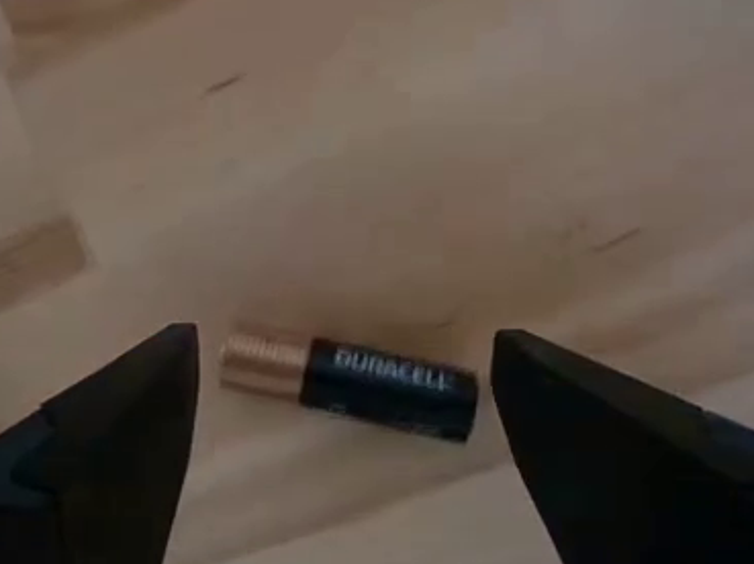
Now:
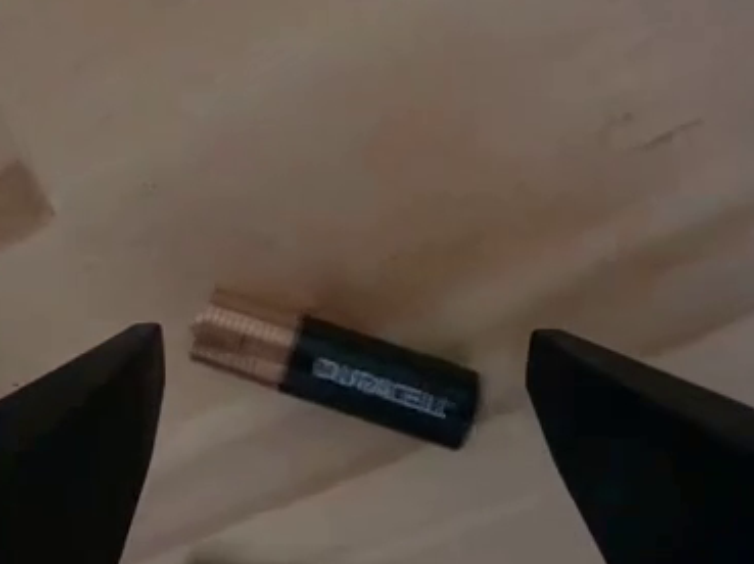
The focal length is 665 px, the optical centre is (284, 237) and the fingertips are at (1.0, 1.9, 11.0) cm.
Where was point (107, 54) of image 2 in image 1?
[151, 131]
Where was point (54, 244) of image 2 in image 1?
[89, 287]
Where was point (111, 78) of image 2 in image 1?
[153, 151]
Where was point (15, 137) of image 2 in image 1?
[61, 196]
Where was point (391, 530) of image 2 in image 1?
out of view
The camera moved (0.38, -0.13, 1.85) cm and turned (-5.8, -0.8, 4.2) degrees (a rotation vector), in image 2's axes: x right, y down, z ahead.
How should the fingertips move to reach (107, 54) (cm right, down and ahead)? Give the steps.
Match in image 1: (151, 131)
Lens distortion: small
Corrected for the turn = (151, 131) rotated by (5.8, 0.8, -4.2) degrees = (148, 71)
Disparity in x = 148 - 107 = 41 px
Pixels from centre = 148 - 284 = -136 px
Depth = (focal length * move right - pixels from centre * move ahead) / disparity = (665 * 0.38 - (-136) * 1.85) / 41 = (252.7 - (-251.6)) / 41 = 504.3 / 41 = 12.3 cm
Right of the camera = (x - centre x) * depth / focal length = (107 - 284) * 12.3 / 665 = -3.3 cm
Down from the camera = (y - centre y) * depth / focal length = (54 - 237) * 12.3 / 665 = -3.4 cm
Offset = (right, down, depth) - fingertips = (-3.3, -3.4, 12.3) - (1.0, 1.9, 11.0) = (-4.3, -5.3, 1.3) cm
Is that point where the fingertips would close? no
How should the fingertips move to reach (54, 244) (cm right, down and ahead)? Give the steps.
Match in image 1: (89, 287)
Lens distortion: small
Corrected for the turn = (89, 287) rotated by (5.8, 0.8, -4.2) degrees = (101, 233)
Disparity in x = 101 - 54 = 47 px
Pixels from centre = 101 - 284 = -183 px
Depth = (focal length * move right - pixels from centre * move ahead) / disparity = (665 * 0.38 - (-183) * 1.85) / 47 = (252.7 - (-338.55)) / 47 = 591.25 / 47 = 12.6 cm
Right of the camera = (x - centre x) * depth / focal length = (54 - 284) * 12.6 / 665 = -4.4 cm
Down from the camera = (y - centre y) * depth / focal length = (244 - 237) * 12.6 / 665 = 0.1 cm
Offset = (right, down, depth) - fingertips = (-4.4, 0.1, 12.6) - (1.0, 1.9, 11.0) = (-5.4, -1.8, 1.6) cm
Is that point where the fingertips would close? no
